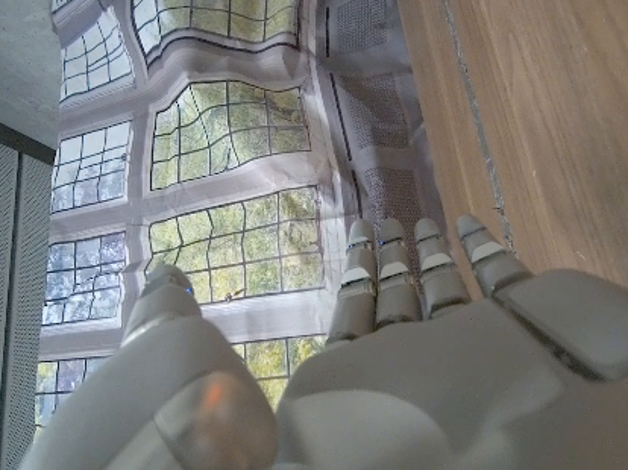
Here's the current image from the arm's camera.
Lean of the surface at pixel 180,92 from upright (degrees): 34
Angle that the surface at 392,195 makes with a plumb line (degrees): 30
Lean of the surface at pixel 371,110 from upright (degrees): 19
